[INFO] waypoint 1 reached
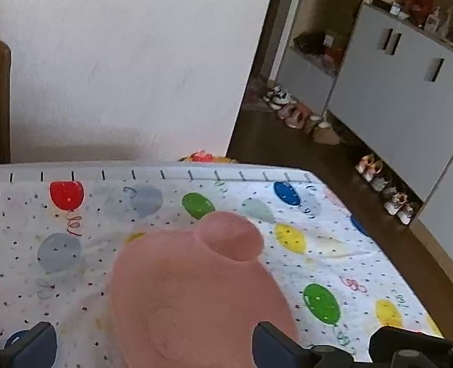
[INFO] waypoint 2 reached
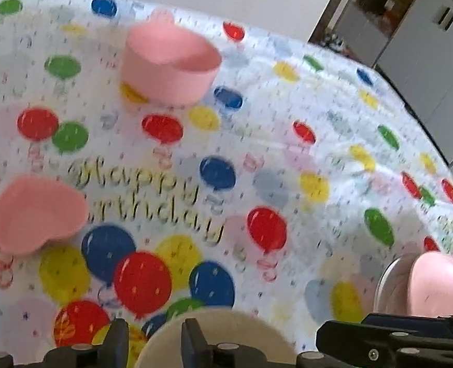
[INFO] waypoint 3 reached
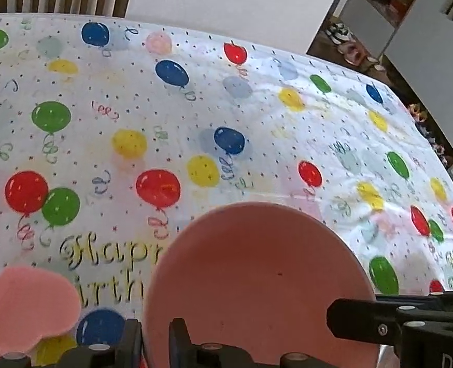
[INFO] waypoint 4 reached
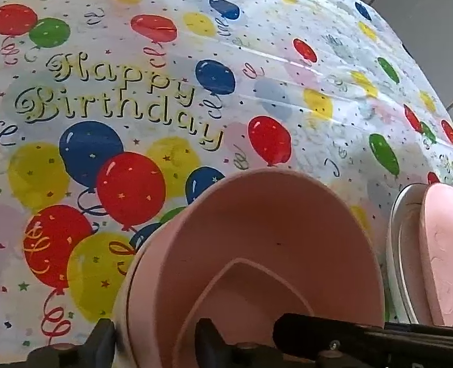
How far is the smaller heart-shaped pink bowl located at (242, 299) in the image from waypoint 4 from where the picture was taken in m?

Approximately 0.16 meters.

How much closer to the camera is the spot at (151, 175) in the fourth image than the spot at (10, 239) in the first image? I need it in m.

0.09 meters.

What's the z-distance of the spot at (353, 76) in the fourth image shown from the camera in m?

Approximately 0.48 meters.

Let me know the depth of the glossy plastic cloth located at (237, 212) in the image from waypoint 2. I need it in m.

Approximately 0.37 meters.

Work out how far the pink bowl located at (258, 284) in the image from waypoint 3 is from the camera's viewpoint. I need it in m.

Approximately 0.19 meters.

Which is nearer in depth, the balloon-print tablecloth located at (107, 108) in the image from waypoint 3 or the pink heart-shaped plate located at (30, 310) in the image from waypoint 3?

The pink heart-shaped plate.

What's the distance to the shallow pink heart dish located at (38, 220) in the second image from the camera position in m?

Approximately 0.26 meters.

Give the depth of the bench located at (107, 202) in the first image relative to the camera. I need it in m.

Approximately 0.42 meters.

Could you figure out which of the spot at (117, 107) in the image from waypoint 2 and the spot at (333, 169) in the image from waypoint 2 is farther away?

The spot at (333, 169) in the image from waypoint 2.

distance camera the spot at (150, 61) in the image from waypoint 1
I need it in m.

Approximately 1.11 meters.

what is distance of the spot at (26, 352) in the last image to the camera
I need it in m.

Approximately 0.16 meters.

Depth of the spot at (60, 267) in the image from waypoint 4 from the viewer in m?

Approximately 0.19 meters.

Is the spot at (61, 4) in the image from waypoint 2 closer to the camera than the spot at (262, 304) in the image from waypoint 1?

Nope.

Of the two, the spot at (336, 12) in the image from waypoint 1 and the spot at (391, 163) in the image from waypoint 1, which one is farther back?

The spot at (336, 12) in the image from waypoint 1.

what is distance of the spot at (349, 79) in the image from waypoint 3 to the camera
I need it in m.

Approximately 0.69 meters.

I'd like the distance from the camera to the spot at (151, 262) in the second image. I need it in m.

Approximately 0.30 meters.

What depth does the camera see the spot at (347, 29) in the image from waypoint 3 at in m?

Approximately 2.83 meters.

